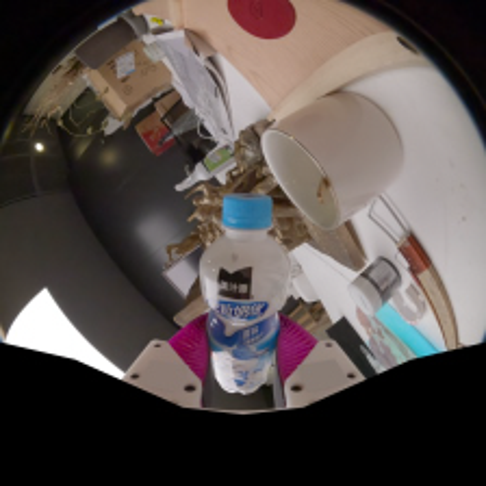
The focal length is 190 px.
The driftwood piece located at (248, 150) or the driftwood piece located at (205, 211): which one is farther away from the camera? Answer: the driftwood piece located at (205, 211)
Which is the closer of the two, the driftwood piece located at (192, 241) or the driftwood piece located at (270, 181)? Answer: the driftwood piece located at (270, 181)
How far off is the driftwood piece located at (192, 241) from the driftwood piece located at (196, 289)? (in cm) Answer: approximately 15.2 cm
